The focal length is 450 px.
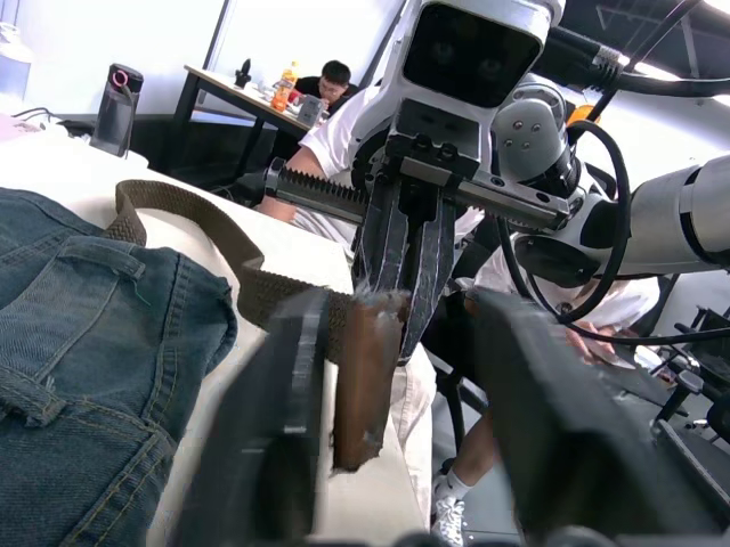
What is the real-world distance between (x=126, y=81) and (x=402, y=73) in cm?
97.8

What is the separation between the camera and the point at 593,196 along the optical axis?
11.35 inches

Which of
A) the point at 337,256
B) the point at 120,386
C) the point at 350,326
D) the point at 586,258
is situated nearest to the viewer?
the point at 350,326

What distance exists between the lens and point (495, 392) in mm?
81

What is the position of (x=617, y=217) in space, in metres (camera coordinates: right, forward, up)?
(0.147, 0.256, 0.032)

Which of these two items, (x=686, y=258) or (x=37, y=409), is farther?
(x=686, y=258)

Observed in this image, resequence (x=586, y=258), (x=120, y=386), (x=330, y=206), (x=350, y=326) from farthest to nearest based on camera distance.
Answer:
(x=586, y=258) > (x=120, y=386) > (x=330, y=206) > (x=350, y=326)

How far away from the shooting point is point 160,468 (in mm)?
196

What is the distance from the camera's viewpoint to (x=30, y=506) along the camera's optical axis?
157 mm

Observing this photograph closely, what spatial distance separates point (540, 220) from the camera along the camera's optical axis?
0.188 m

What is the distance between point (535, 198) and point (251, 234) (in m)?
0.410

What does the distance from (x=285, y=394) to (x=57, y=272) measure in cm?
29.3

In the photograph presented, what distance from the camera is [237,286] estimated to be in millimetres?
414

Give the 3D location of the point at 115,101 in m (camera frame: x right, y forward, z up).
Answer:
(-0.522, 0.942, 0.359)

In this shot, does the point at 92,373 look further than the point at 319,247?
No

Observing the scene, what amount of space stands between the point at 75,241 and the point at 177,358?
0.431 feet

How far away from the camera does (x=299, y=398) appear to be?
64 mm

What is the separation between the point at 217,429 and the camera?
66 millimetres

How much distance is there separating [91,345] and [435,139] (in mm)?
215

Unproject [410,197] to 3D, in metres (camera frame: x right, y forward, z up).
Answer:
(0.017, 0.164, 0.027)

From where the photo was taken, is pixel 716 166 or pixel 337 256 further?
pixel 337 256

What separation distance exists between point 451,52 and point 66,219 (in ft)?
1.133

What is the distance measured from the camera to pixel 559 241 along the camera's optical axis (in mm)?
291
